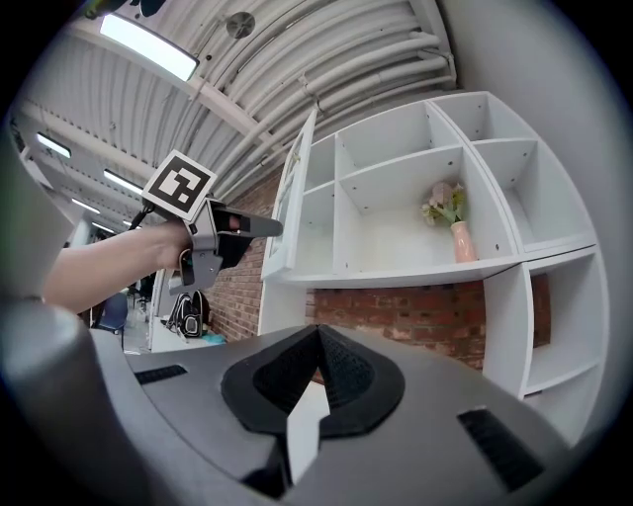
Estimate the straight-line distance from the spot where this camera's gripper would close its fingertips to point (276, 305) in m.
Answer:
0.49

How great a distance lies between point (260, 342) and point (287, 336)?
0.02 m

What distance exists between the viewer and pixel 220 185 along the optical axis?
1.84 m

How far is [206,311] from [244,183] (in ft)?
5.30

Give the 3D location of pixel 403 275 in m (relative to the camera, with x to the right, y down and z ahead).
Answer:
(0.179, 0.049, 0.284)

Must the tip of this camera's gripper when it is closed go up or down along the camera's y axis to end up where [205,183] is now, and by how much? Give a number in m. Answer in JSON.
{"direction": "up", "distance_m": 0.129}

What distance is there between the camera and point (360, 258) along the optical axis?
538 millimetres

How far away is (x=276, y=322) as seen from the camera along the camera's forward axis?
1.737 ft

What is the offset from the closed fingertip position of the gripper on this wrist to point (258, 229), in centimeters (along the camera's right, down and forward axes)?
(-7.8, -8.5, 10.2)

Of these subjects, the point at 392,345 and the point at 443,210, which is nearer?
the point at 392,345

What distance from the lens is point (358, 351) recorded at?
7.0cm

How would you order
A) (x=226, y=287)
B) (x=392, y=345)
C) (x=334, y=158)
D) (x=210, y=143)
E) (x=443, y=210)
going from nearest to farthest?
(x=392, y=345) → (x=443, y=210) → (x=334, y=158) → (x=226, y=287) → (x=210, y=143)

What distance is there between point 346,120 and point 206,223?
58.01 inches

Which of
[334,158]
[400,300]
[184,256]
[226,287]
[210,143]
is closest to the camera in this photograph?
[184,256]

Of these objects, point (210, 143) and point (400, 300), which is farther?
point (210, 143)

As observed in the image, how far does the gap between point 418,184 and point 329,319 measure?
660 mm

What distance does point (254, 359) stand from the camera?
61 mm

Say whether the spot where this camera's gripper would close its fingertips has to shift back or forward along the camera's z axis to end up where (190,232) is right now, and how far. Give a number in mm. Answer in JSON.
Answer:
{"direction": "forward", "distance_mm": 21}

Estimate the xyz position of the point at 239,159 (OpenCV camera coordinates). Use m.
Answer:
(-1.019, -1.218, 1.670)

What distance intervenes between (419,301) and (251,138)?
1743 mm

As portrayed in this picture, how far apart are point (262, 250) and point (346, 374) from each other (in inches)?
46.81

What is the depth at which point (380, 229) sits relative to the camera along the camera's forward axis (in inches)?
23.01

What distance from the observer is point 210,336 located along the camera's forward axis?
42.56 inches

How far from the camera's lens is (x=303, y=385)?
82 mm

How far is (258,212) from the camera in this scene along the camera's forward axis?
1432mm

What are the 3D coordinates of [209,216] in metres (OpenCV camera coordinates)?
(-0.119, -0.038, 0.143)

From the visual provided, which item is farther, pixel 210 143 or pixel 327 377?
pixel 210 143
